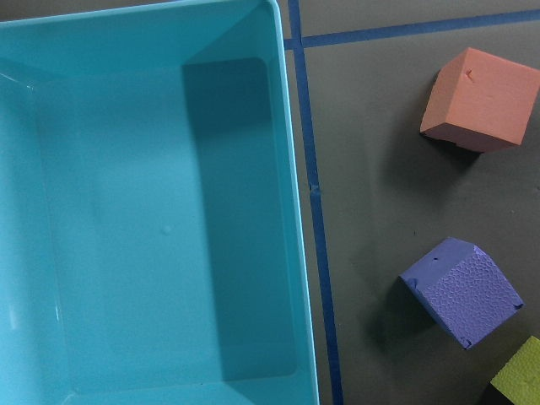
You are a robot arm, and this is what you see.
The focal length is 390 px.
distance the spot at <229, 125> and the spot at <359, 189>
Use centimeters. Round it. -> 14cm
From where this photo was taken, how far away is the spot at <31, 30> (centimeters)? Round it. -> 27cm
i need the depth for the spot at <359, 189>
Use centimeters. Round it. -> 37cm
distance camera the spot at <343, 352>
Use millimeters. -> 376mm
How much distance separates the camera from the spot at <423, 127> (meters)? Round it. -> 0.35m
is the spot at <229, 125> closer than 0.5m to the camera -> yes
